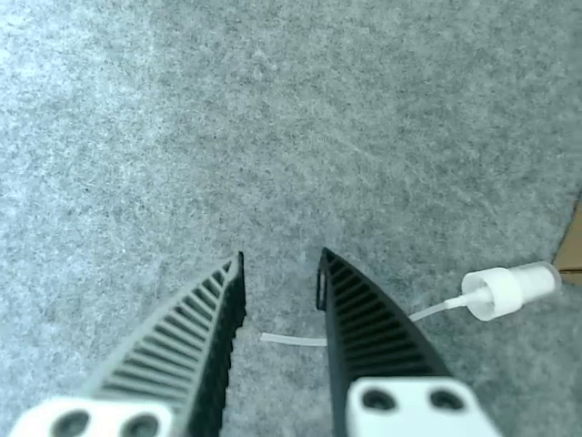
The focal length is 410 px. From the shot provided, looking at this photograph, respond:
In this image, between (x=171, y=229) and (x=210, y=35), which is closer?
(x=171, y=229)

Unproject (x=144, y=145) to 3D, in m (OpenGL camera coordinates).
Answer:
(-0.078, 0.041, -0.221)

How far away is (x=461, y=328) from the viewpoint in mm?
211

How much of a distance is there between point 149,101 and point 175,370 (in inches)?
7.07

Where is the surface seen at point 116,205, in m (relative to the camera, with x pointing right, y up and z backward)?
(-0.089, 0.008, -0.213)

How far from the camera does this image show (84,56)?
0.230m

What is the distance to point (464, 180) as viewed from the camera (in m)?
0.233

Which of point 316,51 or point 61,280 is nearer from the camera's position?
point 61,280

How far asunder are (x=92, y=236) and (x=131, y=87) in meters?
0.085

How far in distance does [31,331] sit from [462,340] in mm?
212

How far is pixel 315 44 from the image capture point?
0.245 m

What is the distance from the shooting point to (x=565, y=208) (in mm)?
234

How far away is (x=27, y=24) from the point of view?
0.762 ft

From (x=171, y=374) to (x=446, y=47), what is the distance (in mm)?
248

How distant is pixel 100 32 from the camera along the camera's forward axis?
0.235 metres

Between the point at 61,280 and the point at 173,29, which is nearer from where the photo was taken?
the point at 61,280

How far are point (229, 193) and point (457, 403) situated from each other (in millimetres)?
164

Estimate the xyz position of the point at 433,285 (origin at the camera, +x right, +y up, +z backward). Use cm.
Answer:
(7.6, -3.4, -21.7)

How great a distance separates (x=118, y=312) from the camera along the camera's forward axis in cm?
20.1

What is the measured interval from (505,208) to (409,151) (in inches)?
2.43

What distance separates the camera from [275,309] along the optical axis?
20.7 cm
